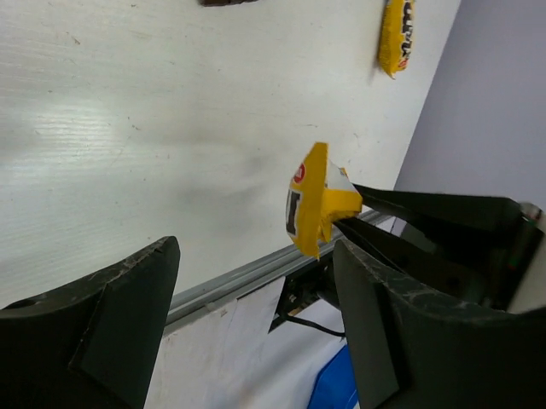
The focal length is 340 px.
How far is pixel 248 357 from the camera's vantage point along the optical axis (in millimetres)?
486

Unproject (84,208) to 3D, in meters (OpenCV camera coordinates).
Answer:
(-0.113, 0.000, 0.208)

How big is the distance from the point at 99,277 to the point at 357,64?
36.7cm

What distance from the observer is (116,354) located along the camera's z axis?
0.301 feet

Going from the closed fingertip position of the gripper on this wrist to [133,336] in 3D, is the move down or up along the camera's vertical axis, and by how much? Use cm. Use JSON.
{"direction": "down", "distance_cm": 2.3}

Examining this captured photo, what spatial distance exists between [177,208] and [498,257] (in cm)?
21.5

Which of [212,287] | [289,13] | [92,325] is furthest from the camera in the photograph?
[212,287]

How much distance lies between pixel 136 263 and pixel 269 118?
0.221m

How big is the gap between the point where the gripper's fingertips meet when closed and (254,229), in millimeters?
209

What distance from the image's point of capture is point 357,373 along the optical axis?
110 mm

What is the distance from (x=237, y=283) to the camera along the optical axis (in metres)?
0.379

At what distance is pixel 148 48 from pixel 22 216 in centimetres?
11.9

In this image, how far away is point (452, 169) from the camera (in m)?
0.642

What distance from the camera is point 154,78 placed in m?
0.207

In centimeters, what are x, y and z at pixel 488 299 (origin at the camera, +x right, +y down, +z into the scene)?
(11.8, 4.9, 17.7)

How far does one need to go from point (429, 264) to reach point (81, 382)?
0.180 m

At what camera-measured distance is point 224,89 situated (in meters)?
0.251

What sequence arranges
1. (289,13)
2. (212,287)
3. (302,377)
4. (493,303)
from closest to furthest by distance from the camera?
(493,303) → (289,13) → (212,287) → (302,377)

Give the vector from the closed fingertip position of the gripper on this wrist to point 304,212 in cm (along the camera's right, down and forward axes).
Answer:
(2.6, -1.4, 3.6)

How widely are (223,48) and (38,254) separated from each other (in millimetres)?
180

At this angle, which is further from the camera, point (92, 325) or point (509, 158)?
point (509, 158)

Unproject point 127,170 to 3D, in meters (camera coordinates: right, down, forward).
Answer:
(-0.091, -0.024, 0.219)

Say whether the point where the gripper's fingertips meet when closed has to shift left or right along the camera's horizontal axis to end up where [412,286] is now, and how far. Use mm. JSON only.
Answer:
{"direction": "right", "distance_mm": 45}

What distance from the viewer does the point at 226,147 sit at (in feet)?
0.911

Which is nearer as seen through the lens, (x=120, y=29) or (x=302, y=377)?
(x=120, y=29)

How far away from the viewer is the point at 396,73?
0.459 metres

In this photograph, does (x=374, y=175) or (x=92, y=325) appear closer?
(x=92, y=325)
